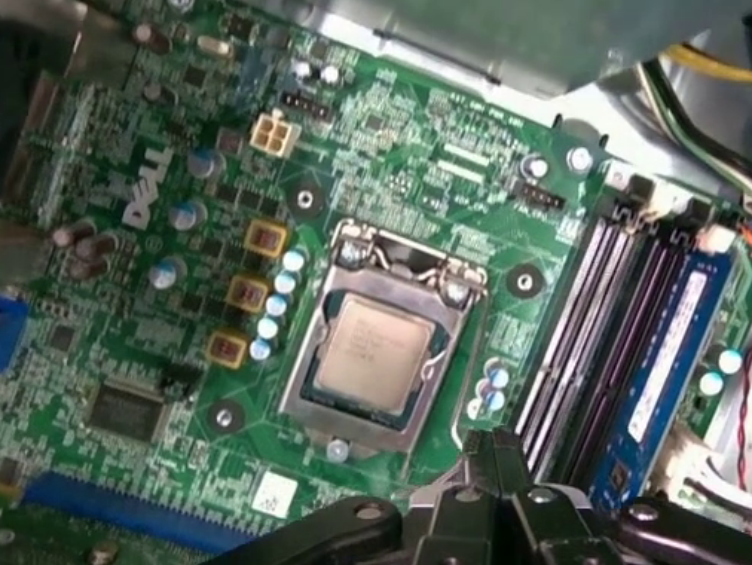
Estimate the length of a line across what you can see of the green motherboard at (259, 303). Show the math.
Real span ≈ 16.0 cm
Edge pixels: (182, 513), (353, 50)
Apparent span = √((353 − 182)² + (513 − 50)²) = 494 px
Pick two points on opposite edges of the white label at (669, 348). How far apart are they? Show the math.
Real span ≈ 5.4 cm
Edge pixels: (633, 437), (700, 273)
Apparent span = √((700 − 633)² + (437 − 273)²) = 177 px
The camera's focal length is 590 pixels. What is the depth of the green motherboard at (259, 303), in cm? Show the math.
Distance from the camera = focal length × real span ÷ apparent span = 590 × 16.0 ÷ 494 = 19.1 cm
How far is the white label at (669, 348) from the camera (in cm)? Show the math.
Distance from the camera = focal length × real span ÷ apparent span = 590 × 5.4 ÷ 177 = 18.0 cm
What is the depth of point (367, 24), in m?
0.184
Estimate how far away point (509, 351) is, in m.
0.196
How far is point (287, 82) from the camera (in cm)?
18.2
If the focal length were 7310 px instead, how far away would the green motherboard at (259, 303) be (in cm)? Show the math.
Distance from the camera = focal length × real span ÷ apparent span = 7310 × 16.0 ÷ 494 = 236.8 cm
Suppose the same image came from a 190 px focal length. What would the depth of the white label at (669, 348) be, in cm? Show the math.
Distance from the camera = focal length × real span ÷ apparent span = 190 × 5.4 ÷ 177 = 5.8 cm
